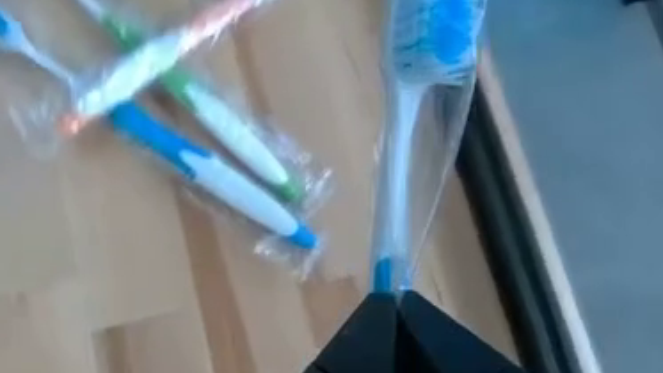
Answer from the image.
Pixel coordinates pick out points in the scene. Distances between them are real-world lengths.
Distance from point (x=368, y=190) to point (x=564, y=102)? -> Roughly 1.346 m.
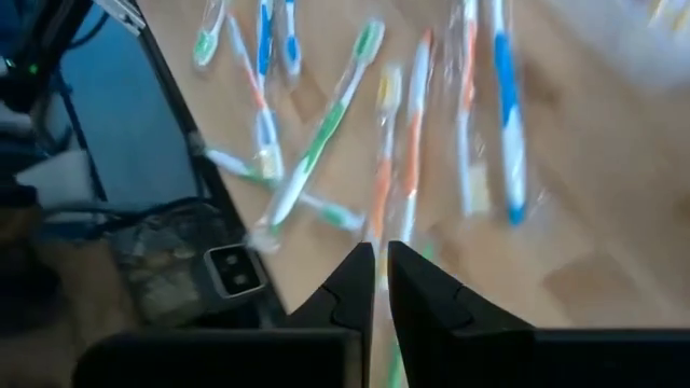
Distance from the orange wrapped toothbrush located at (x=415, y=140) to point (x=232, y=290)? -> Roughly 0.179 m.
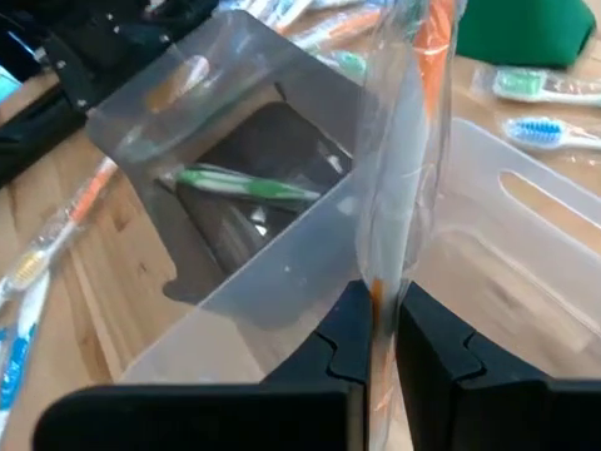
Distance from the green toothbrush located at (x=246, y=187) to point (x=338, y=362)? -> Roughly 0.246 m.
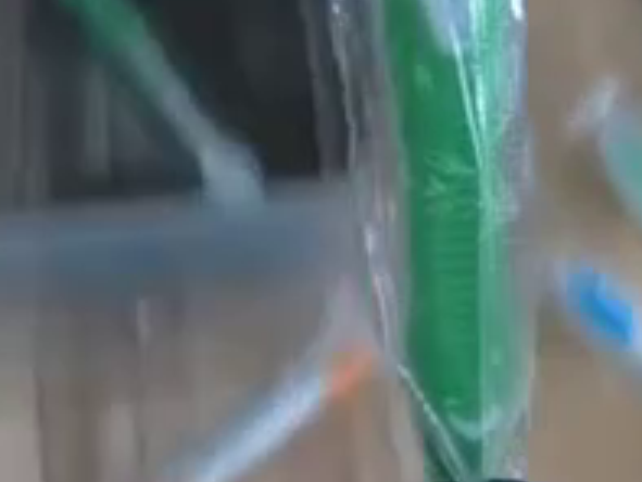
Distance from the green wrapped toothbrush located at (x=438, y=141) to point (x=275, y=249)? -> Roughly 0.170 m.
